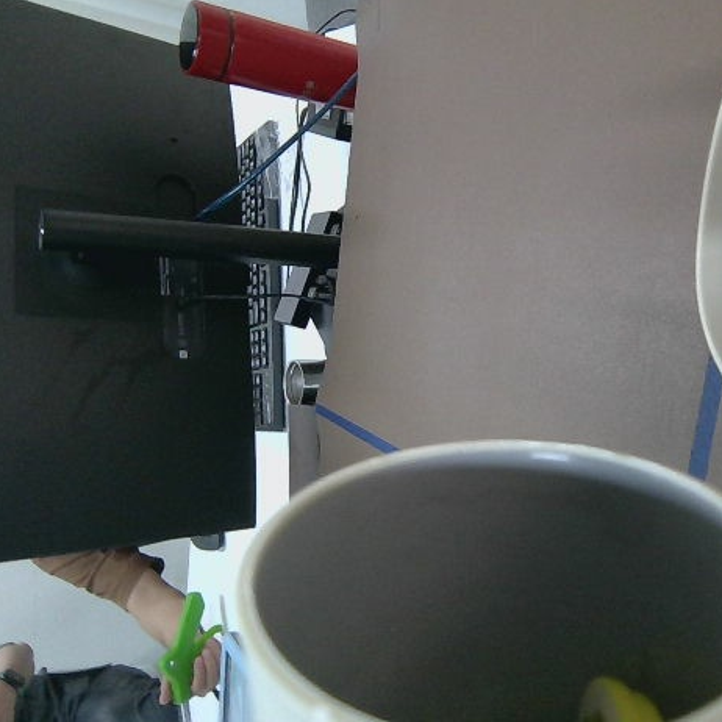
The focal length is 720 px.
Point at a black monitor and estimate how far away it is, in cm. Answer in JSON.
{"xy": [88, 439], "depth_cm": 64.8}
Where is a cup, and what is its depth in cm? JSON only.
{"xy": [457, 582], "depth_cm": 14.9}
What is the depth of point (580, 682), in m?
0.149
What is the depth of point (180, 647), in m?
1.156
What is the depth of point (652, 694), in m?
0.138
